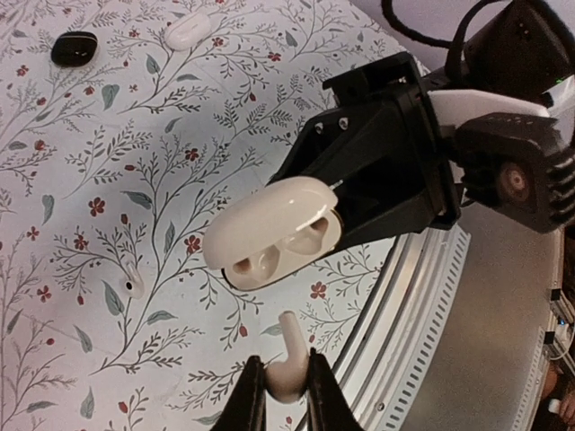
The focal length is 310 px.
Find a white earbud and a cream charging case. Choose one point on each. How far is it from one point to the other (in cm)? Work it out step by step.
White earbud: pixel (286, 376), depth ≈ 7.7 cm
Cream charging case: pixel (284, 226), depth ≈ 9.9 cm
Difference in the image plane ≈ 4.1 cm
Depth difference = 9.9 − 7.7 = 2.2 cm
Distance = √(difference in the image plane² + depth difference²) = √(4.1² + 2.2²) = 4.7 cm
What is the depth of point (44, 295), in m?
0.202
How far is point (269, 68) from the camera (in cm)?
35.3
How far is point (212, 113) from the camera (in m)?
0.308
